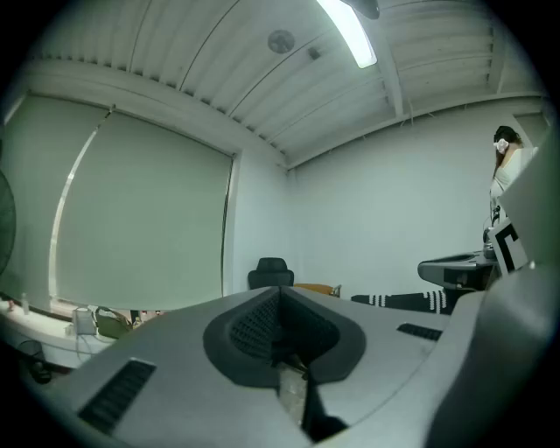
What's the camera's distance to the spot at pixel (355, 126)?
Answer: about 154.1 cm
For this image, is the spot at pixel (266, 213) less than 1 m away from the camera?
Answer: no
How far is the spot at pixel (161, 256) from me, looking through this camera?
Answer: about 101.1 cm
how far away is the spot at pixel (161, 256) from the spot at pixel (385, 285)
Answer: about 243.8 cm
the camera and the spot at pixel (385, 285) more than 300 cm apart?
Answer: no
